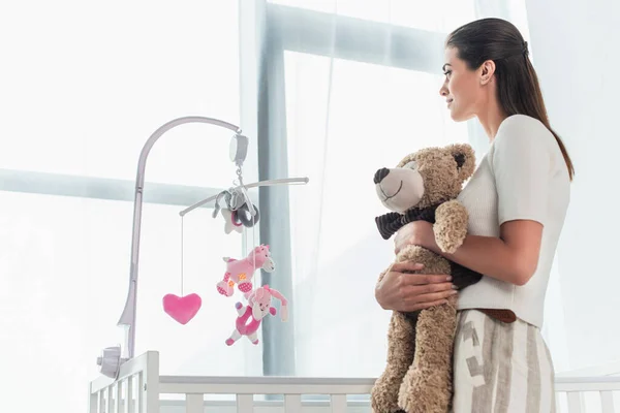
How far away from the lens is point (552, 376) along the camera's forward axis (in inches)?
48.5

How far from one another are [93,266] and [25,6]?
2.19ft

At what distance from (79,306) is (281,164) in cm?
64

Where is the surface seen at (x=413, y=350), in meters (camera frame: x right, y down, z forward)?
(0.16, 0.23, 1.28)

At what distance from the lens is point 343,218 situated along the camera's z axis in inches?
86.6

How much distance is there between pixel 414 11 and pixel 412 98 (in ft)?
0.94

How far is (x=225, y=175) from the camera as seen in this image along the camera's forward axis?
6.91ft

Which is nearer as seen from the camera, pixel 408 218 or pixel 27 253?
pixel 408 218

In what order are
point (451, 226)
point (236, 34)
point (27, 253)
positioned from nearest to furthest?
point (451, 226) → point (27, 253) → point (236, 34)

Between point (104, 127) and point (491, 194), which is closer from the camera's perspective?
point (491, 194)

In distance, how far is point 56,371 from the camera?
1.81 meters

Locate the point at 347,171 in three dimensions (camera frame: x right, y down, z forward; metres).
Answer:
(0.10, -0.09, 2.23)

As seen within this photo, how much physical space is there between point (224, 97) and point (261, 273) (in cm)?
47

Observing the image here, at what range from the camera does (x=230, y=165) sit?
6.95 ft

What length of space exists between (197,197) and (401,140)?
63 centimetres

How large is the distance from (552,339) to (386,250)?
564 millimetres

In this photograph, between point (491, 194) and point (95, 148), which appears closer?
point (491, 194)

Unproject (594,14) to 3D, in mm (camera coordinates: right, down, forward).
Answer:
(809, -545, 2316)

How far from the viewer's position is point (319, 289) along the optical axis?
6.97 feet

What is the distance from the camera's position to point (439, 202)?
1.28 metres

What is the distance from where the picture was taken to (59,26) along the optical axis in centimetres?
203

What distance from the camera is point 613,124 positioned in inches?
87.1

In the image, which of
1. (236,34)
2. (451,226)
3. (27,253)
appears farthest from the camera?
(236,34)
